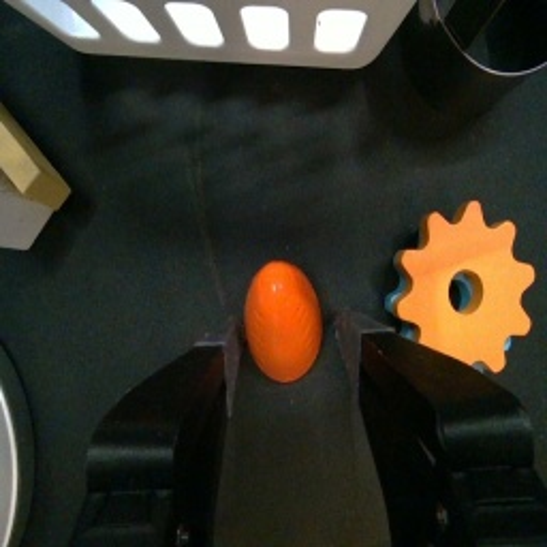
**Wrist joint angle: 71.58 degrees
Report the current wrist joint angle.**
71.58 degrees

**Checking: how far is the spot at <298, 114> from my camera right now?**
The depth is 14.6 centimetres.

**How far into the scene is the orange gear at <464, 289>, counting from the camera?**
I'd estimate 13.4 centimetres.

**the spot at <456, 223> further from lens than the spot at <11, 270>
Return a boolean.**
false

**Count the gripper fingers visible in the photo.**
There are two gripper fingers visible.

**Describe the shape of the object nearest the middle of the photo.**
Oval, like an egg

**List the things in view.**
There is an orange egg-like object, an orange gear shape on top of a blue piece, a white basket, a yellow and white block, a dark shiny cylindrical container, a round silver-rimmed object and a black gripper, all over a dark surface.

